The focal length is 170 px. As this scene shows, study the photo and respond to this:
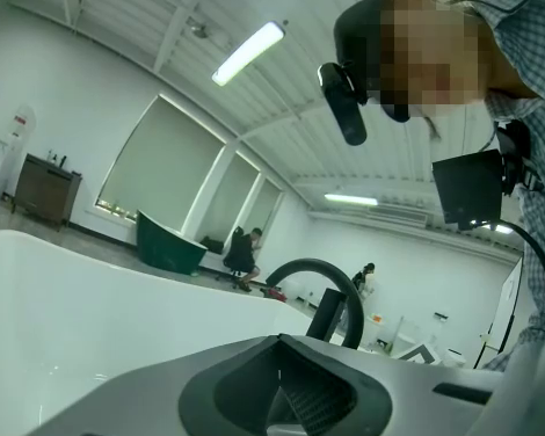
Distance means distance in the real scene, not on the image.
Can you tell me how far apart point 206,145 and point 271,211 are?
6.949 ft

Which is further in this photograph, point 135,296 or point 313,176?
point 313,176

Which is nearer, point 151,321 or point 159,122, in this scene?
point 151,321

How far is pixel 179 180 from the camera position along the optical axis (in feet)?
10.08

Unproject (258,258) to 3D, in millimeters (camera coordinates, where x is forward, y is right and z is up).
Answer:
(4200, -358, -979)

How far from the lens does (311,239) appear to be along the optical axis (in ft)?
16.78

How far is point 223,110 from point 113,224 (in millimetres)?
2762

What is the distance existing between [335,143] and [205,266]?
3382mm

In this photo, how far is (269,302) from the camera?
109.1 centimetres

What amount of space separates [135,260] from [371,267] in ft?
15.06

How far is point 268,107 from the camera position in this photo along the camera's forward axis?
273.1cm

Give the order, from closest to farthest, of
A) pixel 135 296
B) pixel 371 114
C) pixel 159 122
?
pixel 135 296, pixel 371 114, pixel 159 122

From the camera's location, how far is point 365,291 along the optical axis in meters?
3.49

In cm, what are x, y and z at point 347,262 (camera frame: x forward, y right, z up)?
(422.4, 195.0, -112.0)

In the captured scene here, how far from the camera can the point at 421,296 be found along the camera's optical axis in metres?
2.90

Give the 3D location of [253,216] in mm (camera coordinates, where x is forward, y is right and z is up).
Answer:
(4083, -445, 46)

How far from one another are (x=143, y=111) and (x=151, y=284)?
3.33m

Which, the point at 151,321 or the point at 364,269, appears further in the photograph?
the point at 364,269

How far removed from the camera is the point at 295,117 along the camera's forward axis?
2.47 meters

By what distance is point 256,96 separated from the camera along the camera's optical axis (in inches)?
101.88

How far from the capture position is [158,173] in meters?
2.82

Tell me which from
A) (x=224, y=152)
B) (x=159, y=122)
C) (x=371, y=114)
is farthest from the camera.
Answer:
(x=224, y=152)

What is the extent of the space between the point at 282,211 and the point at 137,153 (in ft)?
11.09
